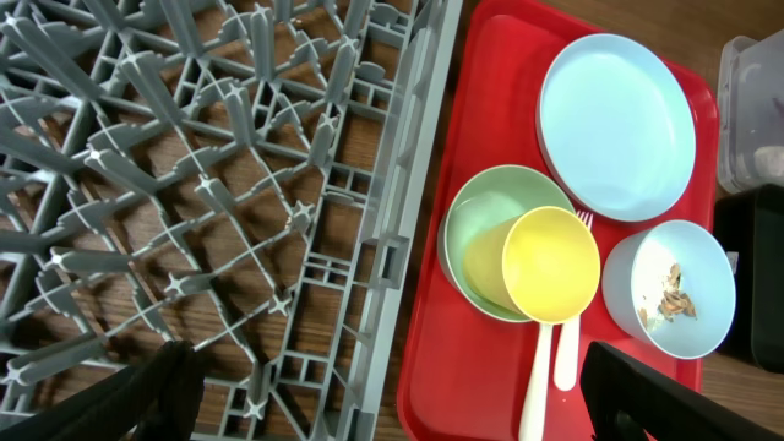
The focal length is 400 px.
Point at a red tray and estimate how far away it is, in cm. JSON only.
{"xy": [469, 350], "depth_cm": 33.2}
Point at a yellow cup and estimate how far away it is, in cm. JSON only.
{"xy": [532, 263], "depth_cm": 32.1}
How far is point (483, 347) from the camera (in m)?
0.34
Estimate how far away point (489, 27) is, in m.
0.37
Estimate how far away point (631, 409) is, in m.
0.08
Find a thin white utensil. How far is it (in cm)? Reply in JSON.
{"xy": [567, 355], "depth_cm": 34.7}
